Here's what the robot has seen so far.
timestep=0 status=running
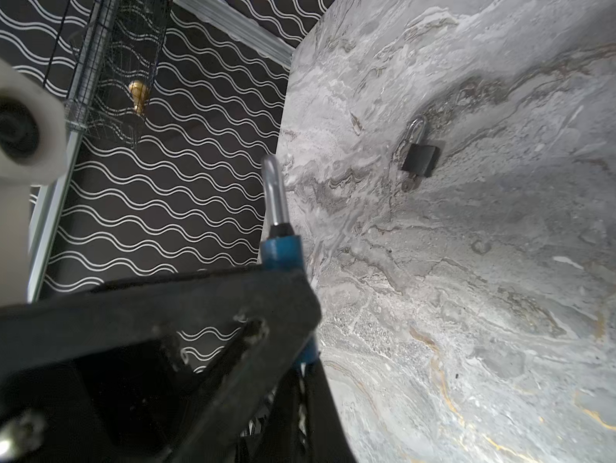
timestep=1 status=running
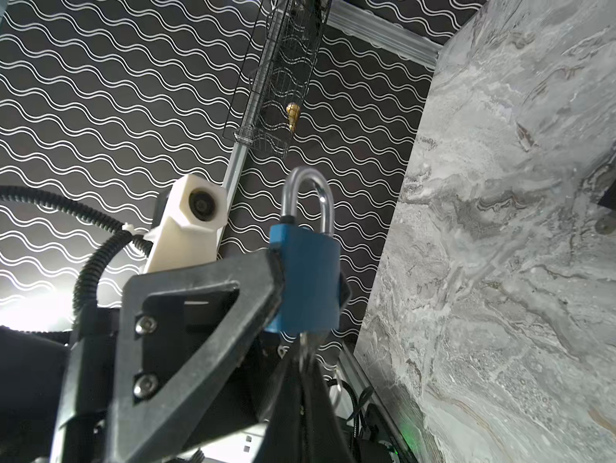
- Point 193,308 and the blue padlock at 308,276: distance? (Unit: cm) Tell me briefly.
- roughly 6.2 cm
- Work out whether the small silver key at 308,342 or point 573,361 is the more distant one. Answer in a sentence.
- Point 573,361 is deeper.
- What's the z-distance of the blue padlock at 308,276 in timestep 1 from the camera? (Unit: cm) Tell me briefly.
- Maybe 9.6 cm.
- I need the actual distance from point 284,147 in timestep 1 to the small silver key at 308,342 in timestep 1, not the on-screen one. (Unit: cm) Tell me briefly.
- Approximately 58.4 cm.
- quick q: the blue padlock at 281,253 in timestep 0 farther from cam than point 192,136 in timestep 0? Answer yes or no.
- no
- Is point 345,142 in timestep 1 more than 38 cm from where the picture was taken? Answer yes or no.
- yes
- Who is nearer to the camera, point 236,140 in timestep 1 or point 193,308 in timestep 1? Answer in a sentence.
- It looks like point 193,308 in timestep 1 is nearer.
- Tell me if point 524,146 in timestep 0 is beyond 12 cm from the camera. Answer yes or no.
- yes
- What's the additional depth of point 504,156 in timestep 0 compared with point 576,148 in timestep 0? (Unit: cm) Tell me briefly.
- 3.5 cm.
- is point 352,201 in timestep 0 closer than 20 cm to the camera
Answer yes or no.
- no
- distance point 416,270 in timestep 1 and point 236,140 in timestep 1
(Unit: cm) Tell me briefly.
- approx 45.7 cm
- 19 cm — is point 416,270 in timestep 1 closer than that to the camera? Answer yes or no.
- no
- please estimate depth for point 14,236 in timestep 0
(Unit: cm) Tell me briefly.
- 8.8 cm.
